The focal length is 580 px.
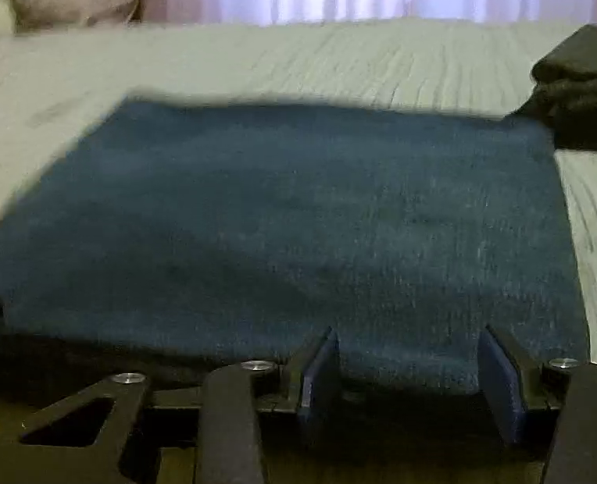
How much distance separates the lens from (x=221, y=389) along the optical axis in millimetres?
89

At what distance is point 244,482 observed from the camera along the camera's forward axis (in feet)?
0.214

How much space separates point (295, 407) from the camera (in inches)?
3.57

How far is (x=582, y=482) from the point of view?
2.27 inches

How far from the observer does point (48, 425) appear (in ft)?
0.258

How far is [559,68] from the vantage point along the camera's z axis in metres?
0.490

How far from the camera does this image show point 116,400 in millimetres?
85
